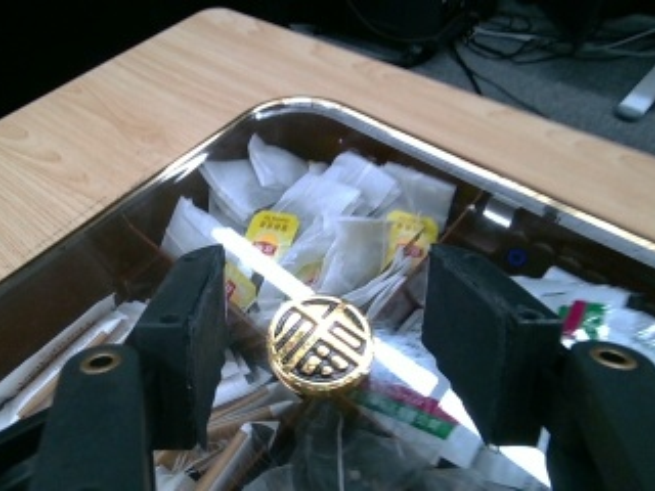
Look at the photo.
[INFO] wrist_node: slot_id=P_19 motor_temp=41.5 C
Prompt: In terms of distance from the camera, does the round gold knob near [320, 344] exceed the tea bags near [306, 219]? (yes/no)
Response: no

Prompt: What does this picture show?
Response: A robot gripper is held over a covered box on a wooden table, with tea bags and other small packets and sticks sorted into its compartments.

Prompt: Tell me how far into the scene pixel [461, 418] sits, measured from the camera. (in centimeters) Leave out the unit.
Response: 15.8

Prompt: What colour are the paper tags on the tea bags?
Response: The tags are mostly yellow.

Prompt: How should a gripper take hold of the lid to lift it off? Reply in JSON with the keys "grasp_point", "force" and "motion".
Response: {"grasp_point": "opposite sides of the round knob on the lid", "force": "firm enough not to slip, but gentle", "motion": "lift slowly straight up, keeping the lid level"}

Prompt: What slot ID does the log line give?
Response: The slot ID in the log line is P_19.

